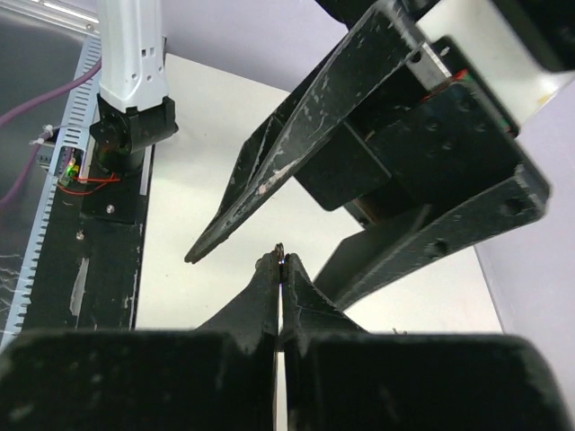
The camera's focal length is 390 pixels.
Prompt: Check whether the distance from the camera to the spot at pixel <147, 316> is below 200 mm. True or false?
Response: false

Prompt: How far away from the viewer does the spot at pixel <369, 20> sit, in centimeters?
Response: 13.1 cm

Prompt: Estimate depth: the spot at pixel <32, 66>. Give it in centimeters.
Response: 58.2 cm

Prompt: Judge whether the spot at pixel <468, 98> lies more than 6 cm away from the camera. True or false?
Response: true

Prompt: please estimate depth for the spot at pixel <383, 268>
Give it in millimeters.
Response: 160 mm

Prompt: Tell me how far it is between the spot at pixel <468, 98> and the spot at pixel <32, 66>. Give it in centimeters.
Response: 65.7 cm

